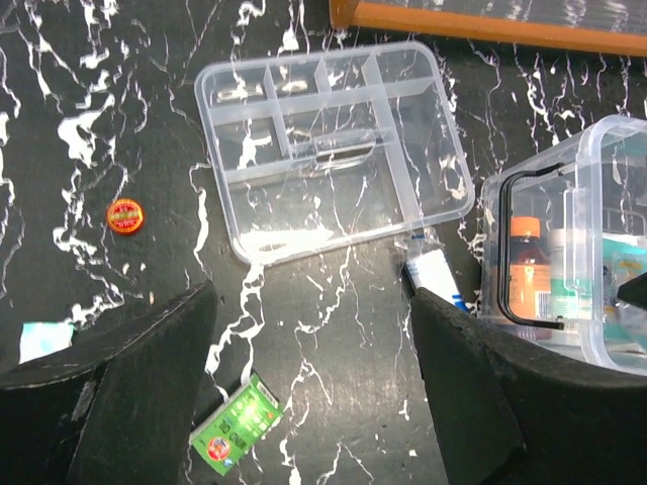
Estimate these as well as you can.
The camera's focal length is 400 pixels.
The gripper needs to line up with the small round orange tin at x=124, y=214; what side-to-side move does that take? Round it.
=> 14cm to the left
If I'm looking through this camera, how far away is the small round orange tin? Round it.
=> 29cm
Is the green wind oil carton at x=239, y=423 within a radius of 7.9cm around the gripper fingertips? (Y/N)
=> N
